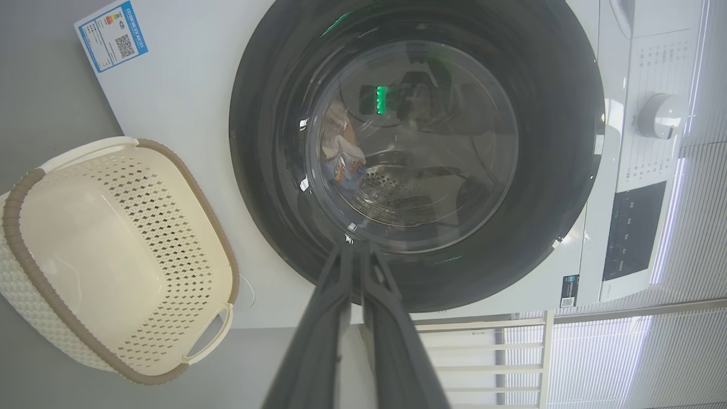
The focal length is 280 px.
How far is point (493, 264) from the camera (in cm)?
43.0
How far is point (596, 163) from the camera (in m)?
0.355
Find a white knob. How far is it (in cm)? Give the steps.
Pixel: (659, 116)
Edge pixels: (658, 138), (665, 93)
Size in pixels = √((665 - 658)² + (138 - 93)²) = 46 px
Real size ≈ 6.5 cm
Distance from the camera = focal length × real size / size in pixels = 280 × 6.5 / 46 = 39.6 cm
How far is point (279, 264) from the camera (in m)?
0.513
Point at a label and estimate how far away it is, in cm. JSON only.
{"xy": [111, 34], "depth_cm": 41.9}
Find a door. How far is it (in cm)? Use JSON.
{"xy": [540, 171], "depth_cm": 38.0}
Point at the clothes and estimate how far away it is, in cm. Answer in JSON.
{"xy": [341, 154], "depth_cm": 49.4}
